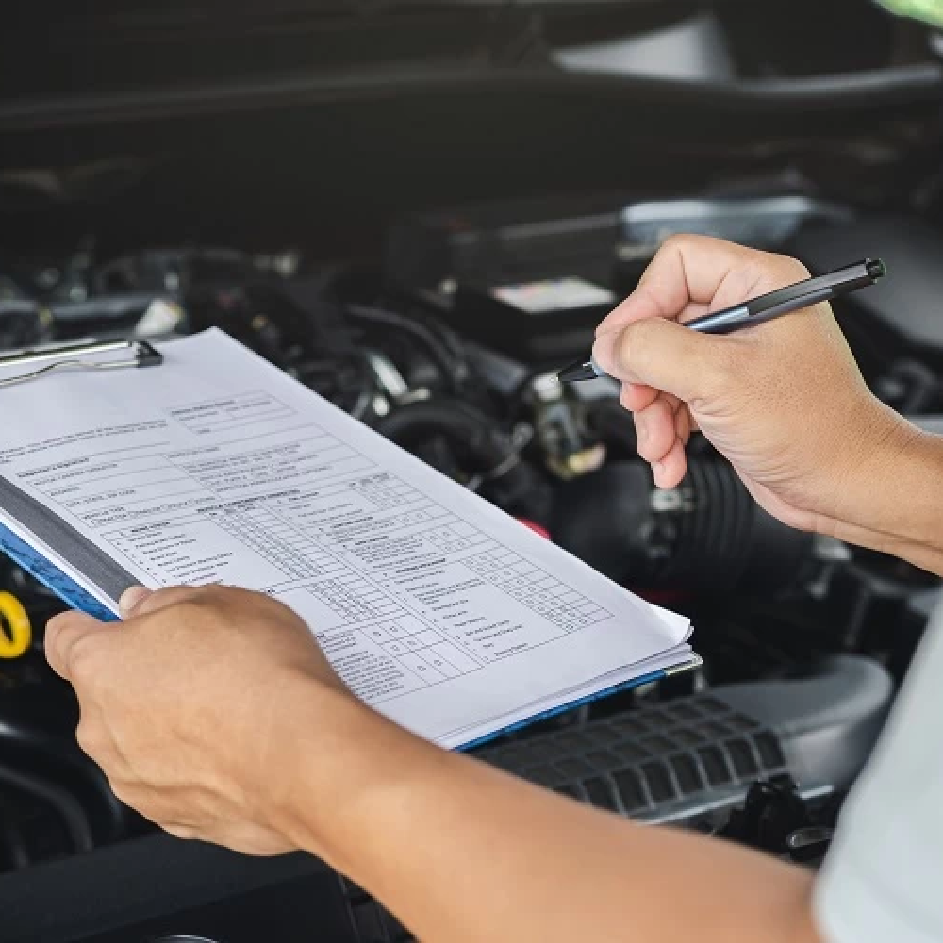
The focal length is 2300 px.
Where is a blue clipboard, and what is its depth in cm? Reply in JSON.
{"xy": [57, 574], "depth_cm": 81.1}
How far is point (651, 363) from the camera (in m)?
0.86
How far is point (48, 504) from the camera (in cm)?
85.0
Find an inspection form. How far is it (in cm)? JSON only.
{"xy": [285, 527], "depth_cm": 88.1}
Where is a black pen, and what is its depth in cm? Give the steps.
Pixel: (762, 308)
Edges: (559, 380), (883, 266)
Span in pixels = √((883 - 559)² + (380 - 266)²) = 343 px
Physical span ≈ 13.2 cm
Distance from the camera = focal length · physical span / span in pixels = 2300 · 13.2 / 343 = 88.5 cm
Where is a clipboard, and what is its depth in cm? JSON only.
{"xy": [36, 561], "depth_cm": 81.6}
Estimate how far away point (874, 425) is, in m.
0.90
